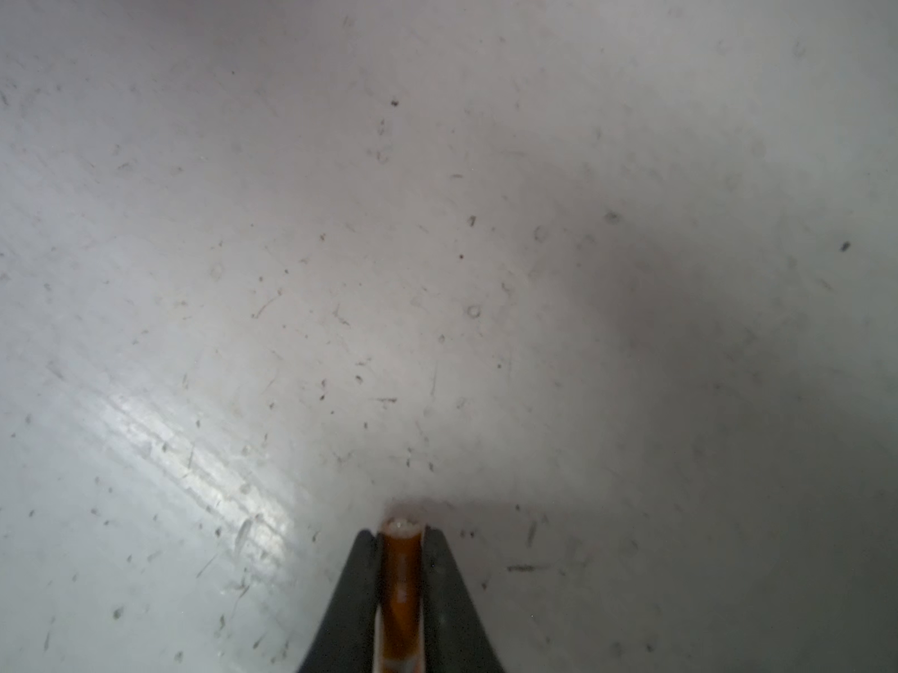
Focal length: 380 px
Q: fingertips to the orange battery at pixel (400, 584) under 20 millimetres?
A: Yep
